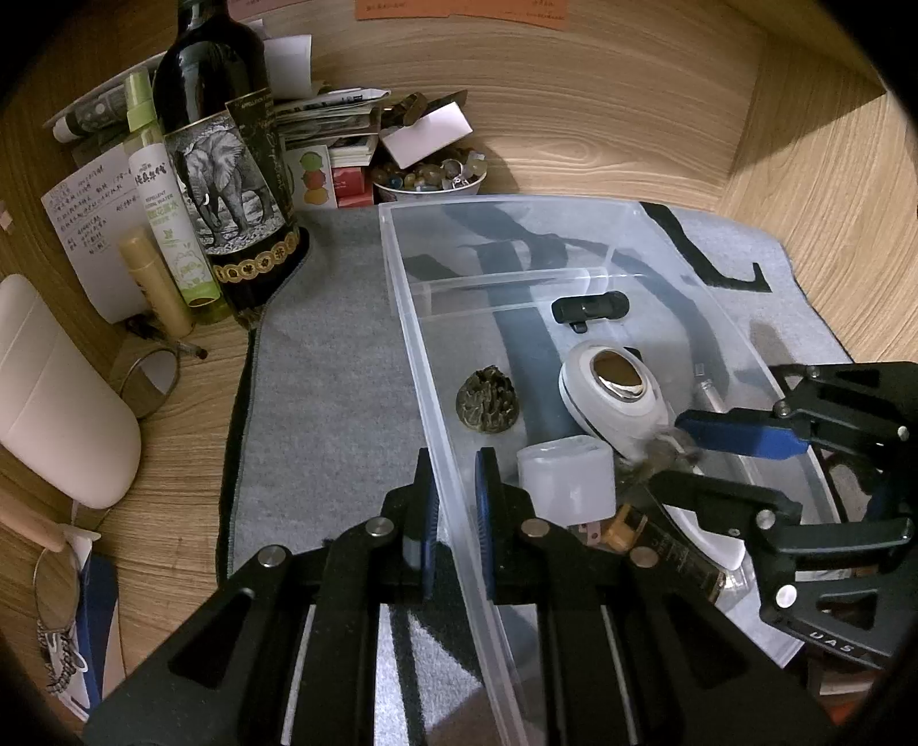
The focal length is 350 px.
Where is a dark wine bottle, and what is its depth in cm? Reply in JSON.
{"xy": [263, 242], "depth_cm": 18.1}
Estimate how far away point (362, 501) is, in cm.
15.6
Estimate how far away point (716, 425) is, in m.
0.110
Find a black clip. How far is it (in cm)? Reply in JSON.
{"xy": [575, 309], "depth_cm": 20.5}
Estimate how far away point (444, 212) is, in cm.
17.6
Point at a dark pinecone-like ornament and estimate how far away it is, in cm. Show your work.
Location: (486, 400)
Endpoints: (475, 372), (497, 433)
Apparent span = sqrt((497 - 475)^2 + (433 - 372)^2) = 65 px
Actual span: about 3.2 cm
Distance from the camera = focal length * actual span / apparent span = 350 * 3.2 / 65 = 17.2 cm
